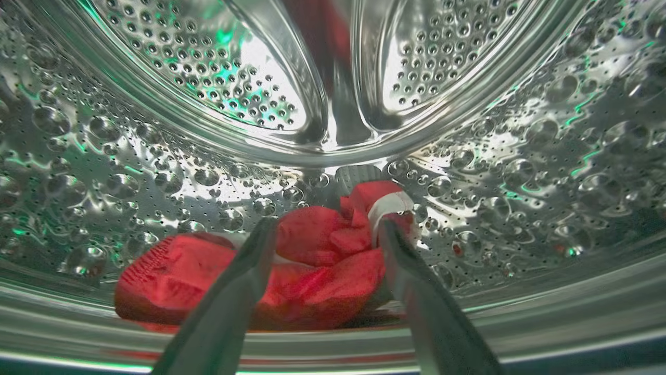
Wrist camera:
How far off is the point at 53,76 from whoever took this picture? A rough figure will do. Answer: 9 inches
Estimate how far from the lens the drum @ 156,156 is. A rough figure will do. Answer: 11 inches
camera to the point at 328,97 distance pls
A rough figure will do. Answer: 13 inches
Is the gap between the camera and the point at 479,98 smaller than 5 inches? Answer: no
What's the depth of the point at 492,151 in this frame? A rough figure will do. Answer: 10 inches
How much distance separates the camera from the point at 46,135? A rough figure will do. Answer: 8 inches
